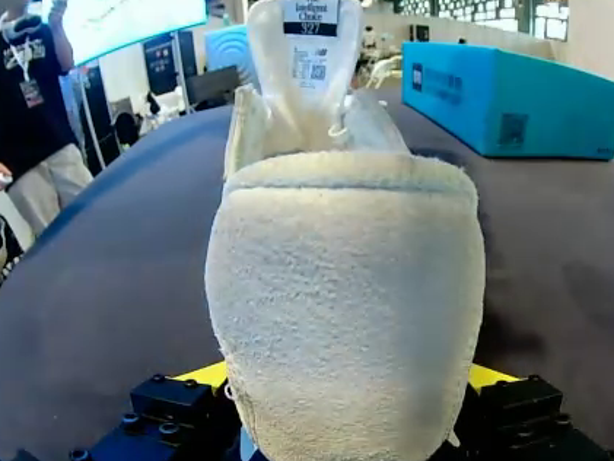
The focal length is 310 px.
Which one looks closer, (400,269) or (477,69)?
(400,269)

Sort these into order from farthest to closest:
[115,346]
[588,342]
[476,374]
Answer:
1. [115,346]
2. [588,342]
3. [476,374]

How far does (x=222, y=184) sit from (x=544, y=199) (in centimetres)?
35.2

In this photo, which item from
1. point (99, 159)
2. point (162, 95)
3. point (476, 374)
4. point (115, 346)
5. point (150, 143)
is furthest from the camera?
point (162, 95)

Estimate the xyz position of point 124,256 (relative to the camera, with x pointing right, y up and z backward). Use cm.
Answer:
(-17.3, -2.1, -25.2)

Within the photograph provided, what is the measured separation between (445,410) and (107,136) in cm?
308.0

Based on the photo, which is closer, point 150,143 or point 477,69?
point 477,69

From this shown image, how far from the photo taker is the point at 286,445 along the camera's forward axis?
0.059 metres

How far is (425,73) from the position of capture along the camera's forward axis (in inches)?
18.35

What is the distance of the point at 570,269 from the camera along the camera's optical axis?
16.2 centimetres

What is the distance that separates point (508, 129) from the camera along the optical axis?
0.305 meters

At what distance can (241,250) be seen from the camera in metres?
0.063

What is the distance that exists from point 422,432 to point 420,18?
7.324 m

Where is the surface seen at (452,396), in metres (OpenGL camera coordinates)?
(0.032, -0.038, -0.057)

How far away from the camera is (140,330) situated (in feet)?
0.577

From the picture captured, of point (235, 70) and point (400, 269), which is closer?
point (400, 269)

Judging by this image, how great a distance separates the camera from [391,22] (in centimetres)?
539.5

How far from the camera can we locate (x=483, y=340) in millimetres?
137

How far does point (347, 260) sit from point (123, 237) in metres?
0.303

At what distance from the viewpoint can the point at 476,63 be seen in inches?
11.79

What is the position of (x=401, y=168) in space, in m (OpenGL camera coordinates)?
(0.018, 0.012, -0.057)

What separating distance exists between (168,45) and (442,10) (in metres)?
5.628

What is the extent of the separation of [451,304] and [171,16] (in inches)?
77.33
